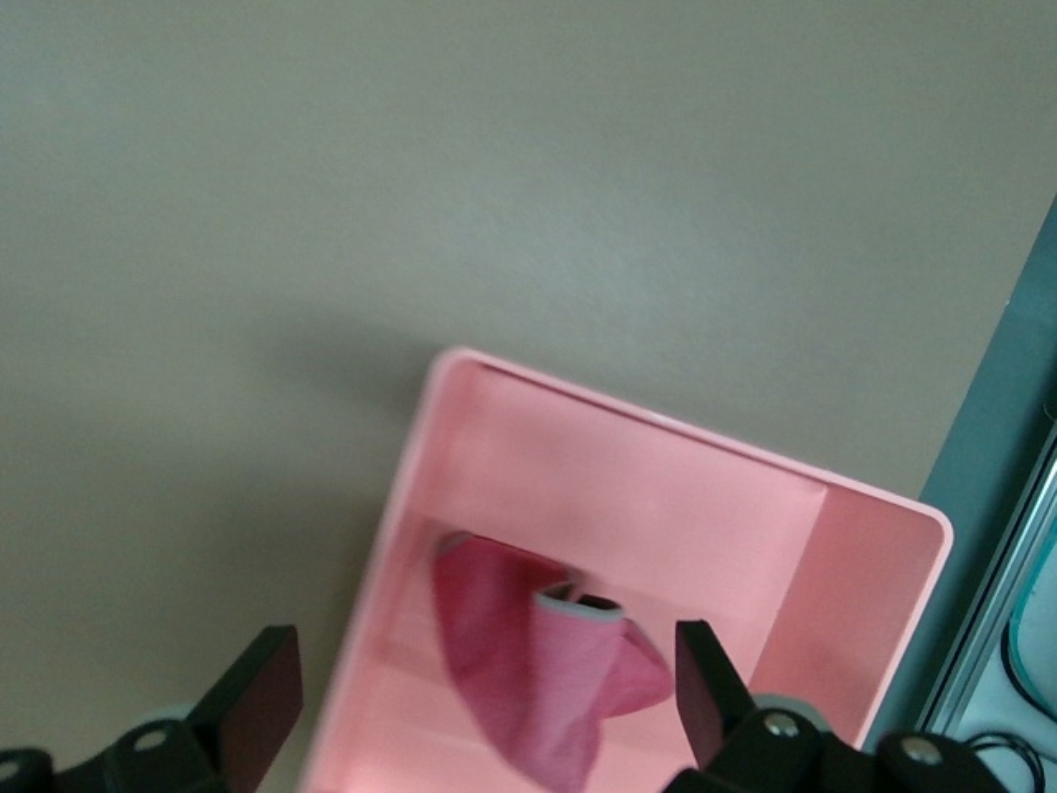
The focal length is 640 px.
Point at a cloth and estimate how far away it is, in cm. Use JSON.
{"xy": [530, 663], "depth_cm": 30.9}
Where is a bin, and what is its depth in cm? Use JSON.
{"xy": [628, 479], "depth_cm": 37.4}
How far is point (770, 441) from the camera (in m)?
0.375
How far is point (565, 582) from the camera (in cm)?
36.5
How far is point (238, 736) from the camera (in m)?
0.118
